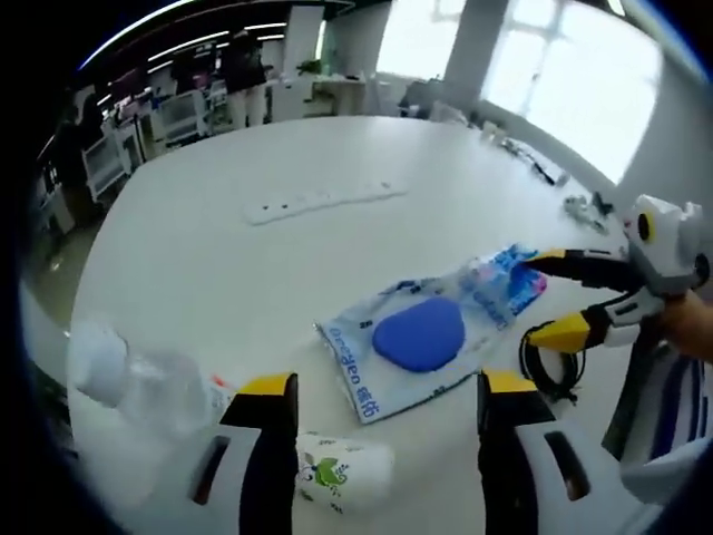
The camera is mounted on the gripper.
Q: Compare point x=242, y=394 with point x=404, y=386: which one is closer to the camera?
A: Between point x=242, y=394 and point x=404, y=386, the one that comes first in depth is point x=242, y=394.
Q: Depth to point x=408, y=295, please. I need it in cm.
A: Point x=408, y=295 appears at a camera distance of 27.6 cm.
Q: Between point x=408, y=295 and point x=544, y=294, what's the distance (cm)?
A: Measured point to point, point x=408, y=295 and point x=544, y=294 are 25.1 cm apart.
